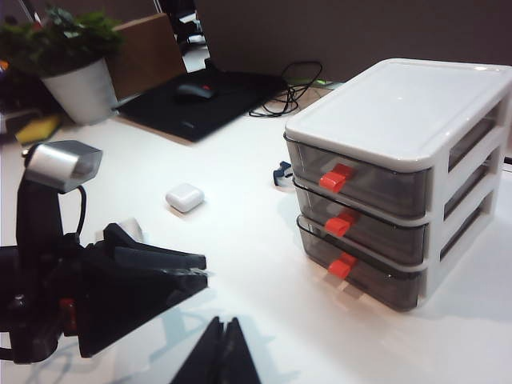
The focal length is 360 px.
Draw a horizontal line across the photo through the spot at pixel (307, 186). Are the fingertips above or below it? below
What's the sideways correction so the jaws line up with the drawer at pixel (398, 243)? 11.5 centimetres right
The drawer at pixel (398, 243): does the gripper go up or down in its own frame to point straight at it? down
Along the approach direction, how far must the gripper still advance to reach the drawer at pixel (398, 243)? 16.5 centimetres
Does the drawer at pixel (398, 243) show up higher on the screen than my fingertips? yes
